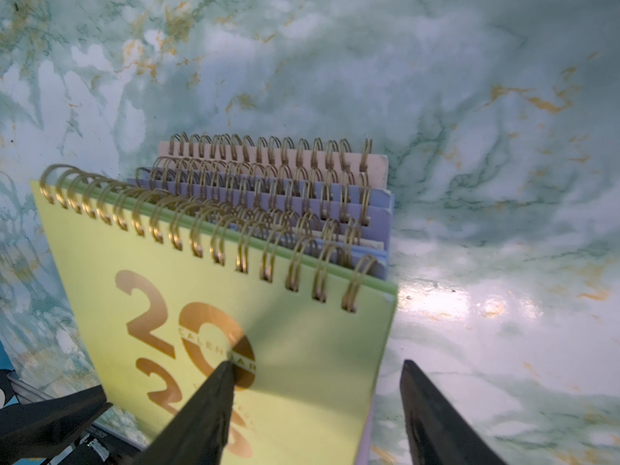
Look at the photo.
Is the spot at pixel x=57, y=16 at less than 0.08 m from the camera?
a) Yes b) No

b)

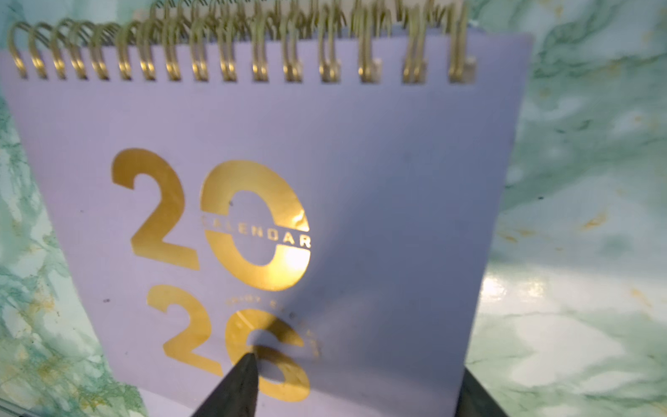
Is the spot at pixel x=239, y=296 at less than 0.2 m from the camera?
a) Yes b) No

a)

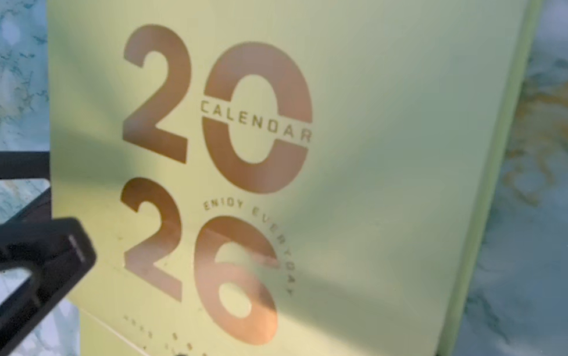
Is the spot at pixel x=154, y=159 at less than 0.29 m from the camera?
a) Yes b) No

a)

